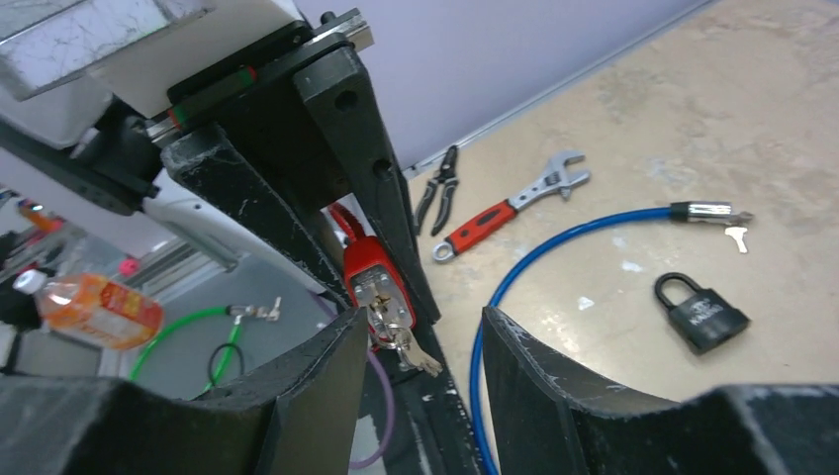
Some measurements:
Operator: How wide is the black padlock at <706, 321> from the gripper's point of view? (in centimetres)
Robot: roughly 5.4 cm
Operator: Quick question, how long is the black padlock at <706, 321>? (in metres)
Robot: roughly 0.089 m
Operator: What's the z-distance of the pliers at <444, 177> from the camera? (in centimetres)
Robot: roughly 69.2 cm
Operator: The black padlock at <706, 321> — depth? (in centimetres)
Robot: roughly 42.3 cm
